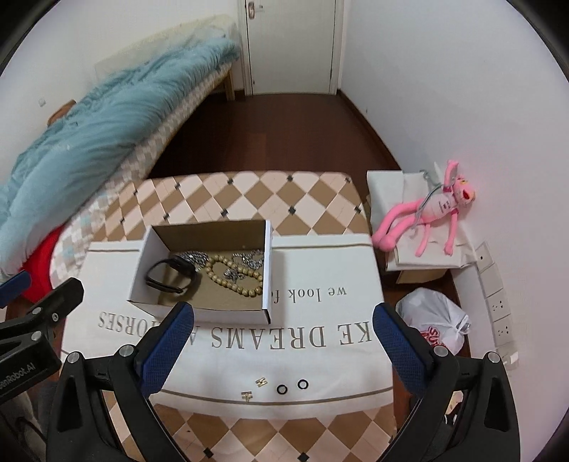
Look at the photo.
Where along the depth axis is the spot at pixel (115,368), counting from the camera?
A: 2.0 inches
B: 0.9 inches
A
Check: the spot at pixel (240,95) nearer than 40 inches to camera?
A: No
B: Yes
A
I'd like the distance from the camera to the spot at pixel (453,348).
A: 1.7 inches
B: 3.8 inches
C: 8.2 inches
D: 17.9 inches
D
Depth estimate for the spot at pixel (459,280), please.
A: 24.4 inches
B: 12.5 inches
A
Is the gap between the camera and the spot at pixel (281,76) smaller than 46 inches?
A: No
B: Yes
A
